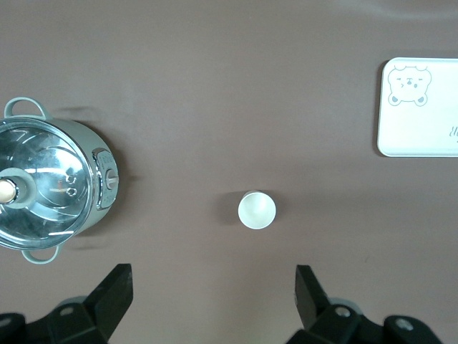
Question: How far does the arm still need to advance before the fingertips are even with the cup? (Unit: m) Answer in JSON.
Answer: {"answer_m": 0.418}

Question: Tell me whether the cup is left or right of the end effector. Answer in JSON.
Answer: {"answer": "right"}

